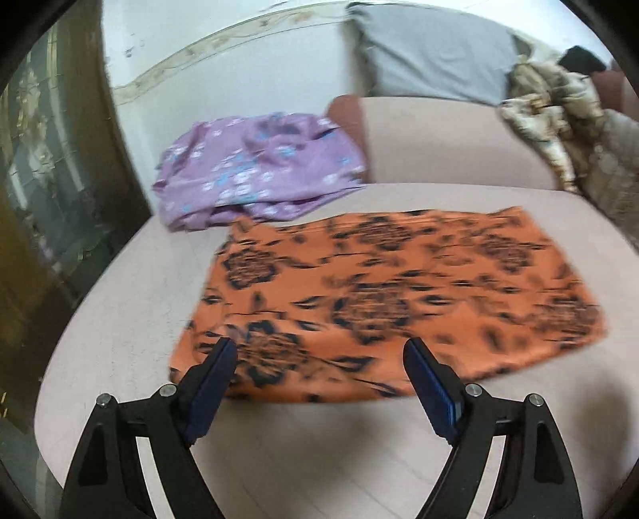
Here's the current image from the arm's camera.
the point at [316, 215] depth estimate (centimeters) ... 43
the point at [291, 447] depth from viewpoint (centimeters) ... 15
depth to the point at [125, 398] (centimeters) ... 18
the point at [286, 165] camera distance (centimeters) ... 45
